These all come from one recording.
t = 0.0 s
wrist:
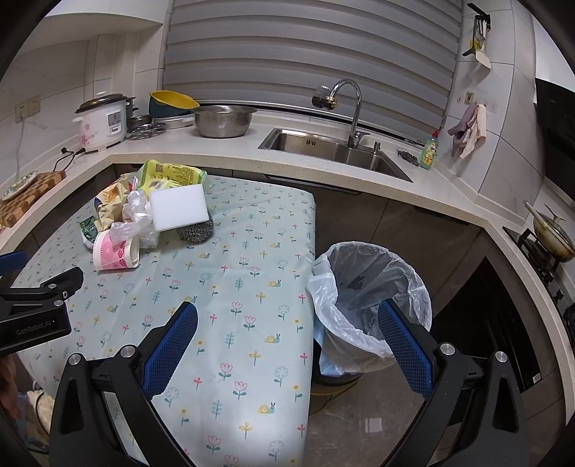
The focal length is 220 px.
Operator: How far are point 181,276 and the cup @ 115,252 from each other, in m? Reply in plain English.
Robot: Best guess: 0.131m.
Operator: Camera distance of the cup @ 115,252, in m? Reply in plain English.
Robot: Its depth is about 0.297m.
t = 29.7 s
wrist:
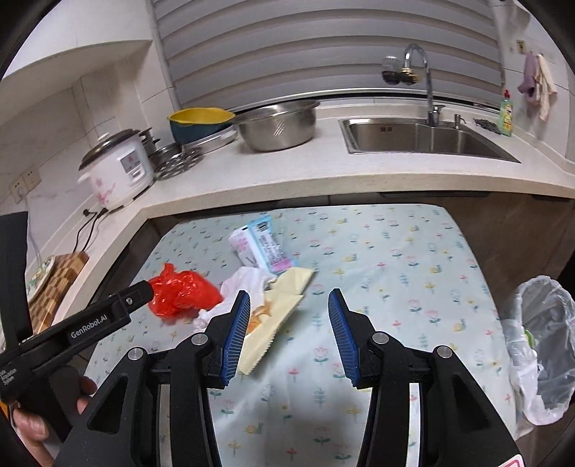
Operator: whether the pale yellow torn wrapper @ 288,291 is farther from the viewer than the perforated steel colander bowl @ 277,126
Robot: no
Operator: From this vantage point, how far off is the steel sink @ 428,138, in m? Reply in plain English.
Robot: About 0.700m.
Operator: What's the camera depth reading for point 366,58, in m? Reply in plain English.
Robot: 0.647m, roughly.
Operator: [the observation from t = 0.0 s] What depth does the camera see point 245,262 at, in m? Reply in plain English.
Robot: The camera is 0.385m from point 245,262.
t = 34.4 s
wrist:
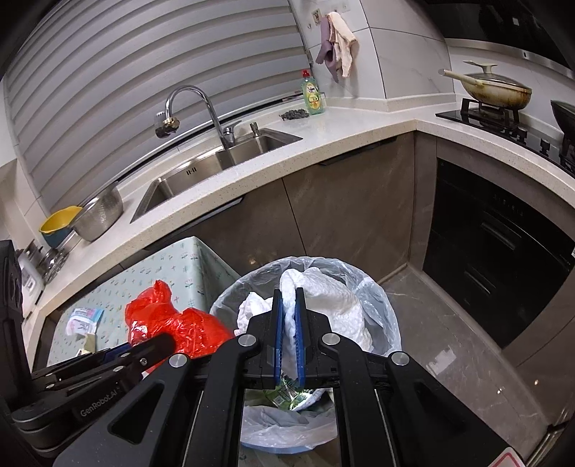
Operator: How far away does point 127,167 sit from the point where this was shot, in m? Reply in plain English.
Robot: Estimated at 0.839m.
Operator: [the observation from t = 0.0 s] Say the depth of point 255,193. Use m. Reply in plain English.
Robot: Maybe 0.585m.
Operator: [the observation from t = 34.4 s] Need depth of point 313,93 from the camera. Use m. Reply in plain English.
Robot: Somewhere near 0.826m.
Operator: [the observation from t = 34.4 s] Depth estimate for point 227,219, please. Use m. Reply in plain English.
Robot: Point 227,219 sits about 0.552m away.
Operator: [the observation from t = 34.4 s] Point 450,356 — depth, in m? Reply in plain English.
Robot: The camera is 0.682m from point 450,356.
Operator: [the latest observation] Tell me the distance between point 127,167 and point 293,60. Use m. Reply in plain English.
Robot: 0.991m
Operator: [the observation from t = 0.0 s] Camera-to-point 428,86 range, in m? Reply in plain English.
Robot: Looks like 0.838m.
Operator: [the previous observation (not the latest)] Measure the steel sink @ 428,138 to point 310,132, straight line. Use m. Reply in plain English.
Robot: Straight line: 0.519m.
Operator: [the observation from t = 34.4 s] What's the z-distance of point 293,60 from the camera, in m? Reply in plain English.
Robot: 0.861m from the camera.
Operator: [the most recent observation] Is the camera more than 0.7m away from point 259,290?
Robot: no
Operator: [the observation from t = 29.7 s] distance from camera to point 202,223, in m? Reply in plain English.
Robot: 0.525m, roughly.
